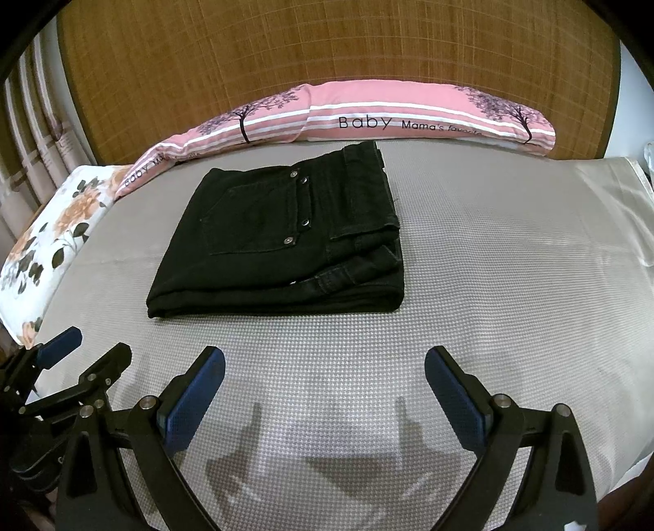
If I'm looking through this camera, how far away is the point at 327,285? Answer: I'd estimate 0.198 m.
What is the distance between the camera and the point at 189,110? Answer: Roughly 0.550 m from the viewpoint.
Depth estimate for the point at 426,394, please. Answer: It's roughly 0.163 m from the lens.
need distance the point at 160,192 to the point at 426,394 Answer: 0.580 m or so.
In three-dimensional space, how far apart are the point at 327,285 and the point at 187,126? Answer: Close to 0.759 m.
Can you tell how far the point at 355,363 is from the camera? Answer: Approximately 0.187 m.
Report the depth value at the point at 160,192. Answer: I'd say 0.439 m.
